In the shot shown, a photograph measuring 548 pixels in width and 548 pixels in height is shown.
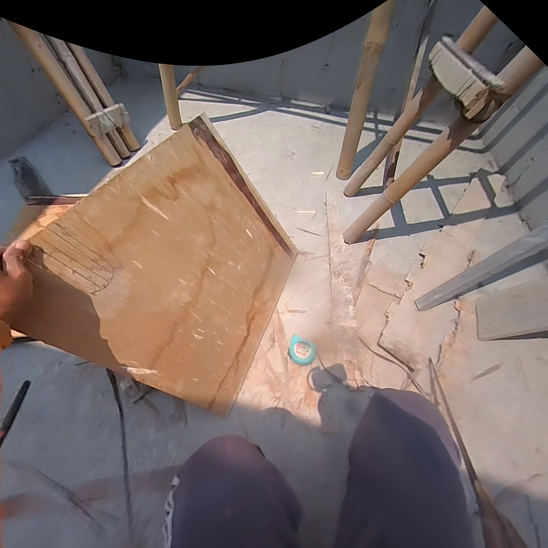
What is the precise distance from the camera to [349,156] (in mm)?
1142

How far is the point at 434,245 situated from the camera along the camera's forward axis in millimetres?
975

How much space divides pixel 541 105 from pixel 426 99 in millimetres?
1172

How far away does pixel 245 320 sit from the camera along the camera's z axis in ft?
2.25

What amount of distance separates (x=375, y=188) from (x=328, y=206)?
0.38 metres

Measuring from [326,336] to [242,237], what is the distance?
1.289 ft

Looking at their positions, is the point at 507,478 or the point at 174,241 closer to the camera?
the point at 174,241

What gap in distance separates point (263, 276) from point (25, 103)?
1446 mm

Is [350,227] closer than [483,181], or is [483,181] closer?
[350,227]

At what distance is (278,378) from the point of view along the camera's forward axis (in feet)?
2.23

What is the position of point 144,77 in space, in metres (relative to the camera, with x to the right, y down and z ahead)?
(-0.935, -1.413, 1.722)

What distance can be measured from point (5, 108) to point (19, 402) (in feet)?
4.23

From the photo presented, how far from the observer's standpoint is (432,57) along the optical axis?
30.36 inches

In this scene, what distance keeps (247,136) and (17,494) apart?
1.58 metres

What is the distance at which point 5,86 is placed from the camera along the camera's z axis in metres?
1.05

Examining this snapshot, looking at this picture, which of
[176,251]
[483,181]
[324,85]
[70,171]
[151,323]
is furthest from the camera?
[324,85]

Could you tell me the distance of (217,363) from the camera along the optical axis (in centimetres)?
60.2

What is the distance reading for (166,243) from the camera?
512mm

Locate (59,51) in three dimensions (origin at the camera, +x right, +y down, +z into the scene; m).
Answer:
(-0.797, -0.829, 0.890)

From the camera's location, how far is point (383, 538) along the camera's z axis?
31.1 centimetres

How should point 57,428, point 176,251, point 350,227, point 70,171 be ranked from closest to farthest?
1. point 176,251
2. point 57,428
3. point 350,227
4. point 70,171

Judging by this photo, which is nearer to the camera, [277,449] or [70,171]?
[277,449]

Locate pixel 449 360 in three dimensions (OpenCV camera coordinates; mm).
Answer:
(510, 250, 693)
